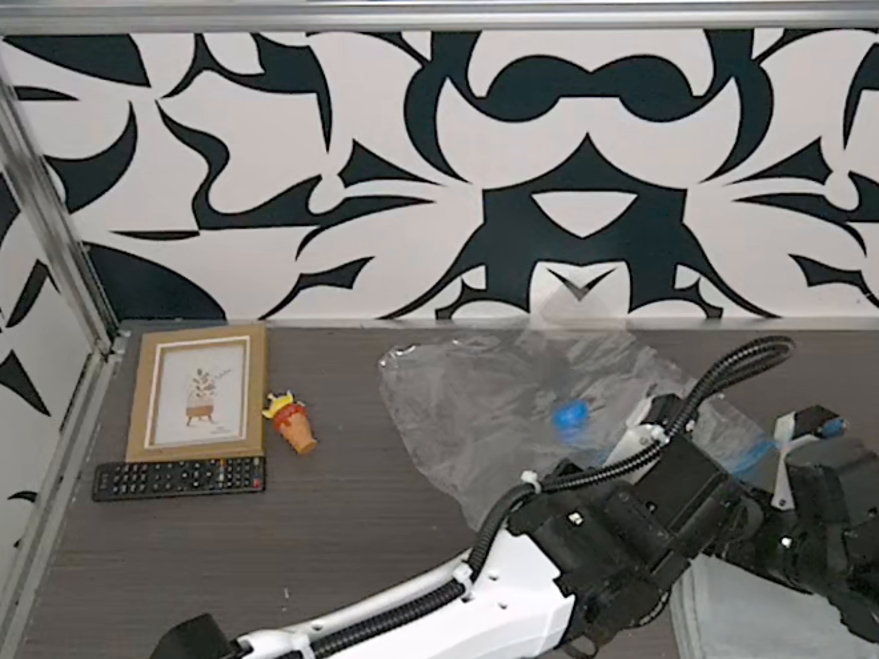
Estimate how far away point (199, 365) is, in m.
1.169
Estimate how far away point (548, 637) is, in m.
0.566
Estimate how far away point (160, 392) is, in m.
1.145
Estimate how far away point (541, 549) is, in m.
0.573
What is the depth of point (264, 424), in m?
1.107
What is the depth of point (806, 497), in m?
0.712
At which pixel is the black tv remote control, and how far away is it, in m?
(109, 481), 1.051 m
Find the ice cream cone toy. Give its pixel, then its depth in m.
(284, 409), 1.102 m
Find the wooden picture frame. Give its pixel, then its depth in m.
(200, 392), 1.145 m
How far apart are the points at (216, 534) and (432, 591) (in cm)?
61.4
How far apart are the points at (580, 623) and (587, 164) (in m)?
0.656
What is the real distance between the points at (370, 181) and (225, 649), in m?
0.747
